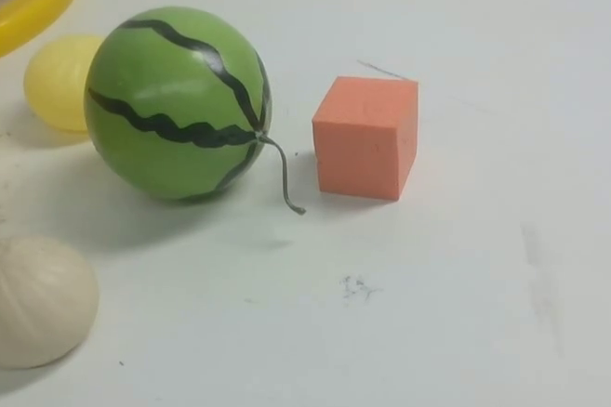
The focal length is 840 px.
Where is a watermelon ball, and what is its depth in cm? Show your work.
Pixel: (177, 92)
Edge pixels: (152, 10), (202, 196)
Apparent size = sqrt((202 - 152)^2 + (196 - 10)^2) = 193 px
Actual size ≈ 7.5 cm
Depth = focal length * actual size / apparent size = 840 * 7.5 / 193 = 32.6 cm
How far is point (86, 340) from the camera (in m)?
0.319
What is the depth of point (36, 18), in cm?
49.8
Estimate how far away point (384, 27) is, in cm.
44.7
